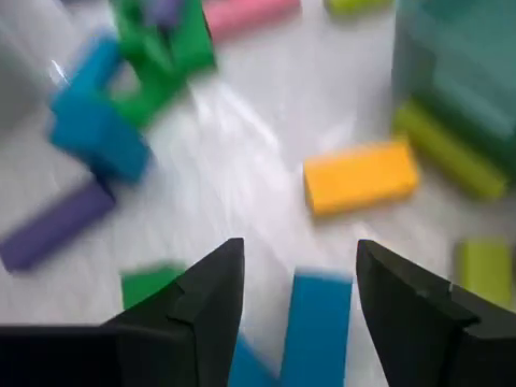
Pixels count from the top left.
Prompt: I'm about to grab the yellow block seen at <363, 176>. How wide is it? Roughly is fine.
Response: 0.03 m

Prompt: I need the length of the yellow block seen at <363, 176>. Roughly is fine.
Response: 0.06 m

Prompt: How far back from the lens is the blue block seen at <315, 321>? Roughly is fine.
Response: 0.17 m

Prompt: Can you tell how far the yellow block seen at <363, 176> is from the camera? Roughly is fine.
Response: 0.19 m

